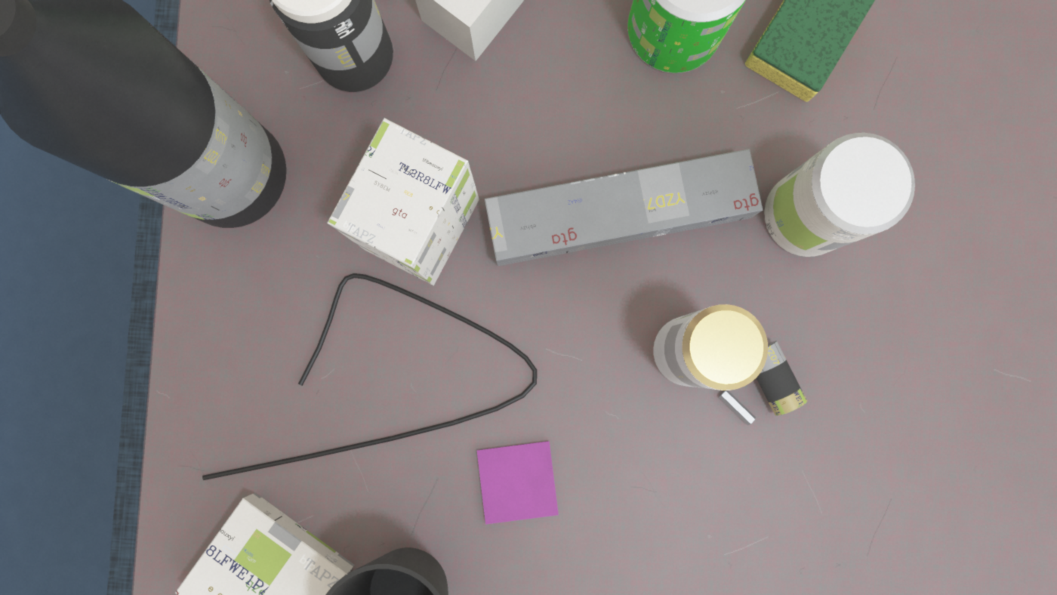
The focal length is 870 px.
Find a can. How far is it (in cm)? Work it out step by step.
Position in the image: (712, 348)
Edge pixels: (710, 306), (710, 388)
Span in the image = 388 − 306 = 82 px
Actual span ≈ 5.0 cm
Depth = focal length × actual span / span in the image = 870 × 5.0 / 82 = 53.0 cm
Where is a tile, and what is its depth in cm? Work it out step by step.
Position in the image: (517, 482)
Edge pixels: (512, 445), (522, 518)
Span in the image = √((522 − 512)² + (518 − 445)²) = 74 px
Actual span ≈ 5.5 cm
Depth = focal length × actual span / span in the image = 870 × 5.5 / 74 = 64.7 cm
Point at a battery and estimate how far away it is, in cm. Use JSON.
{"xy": [780, 383], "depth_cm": 64.2}
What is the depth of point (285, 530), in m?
0.629
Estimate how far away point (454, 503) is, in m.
0.660
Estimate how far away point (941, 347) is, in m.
0.670
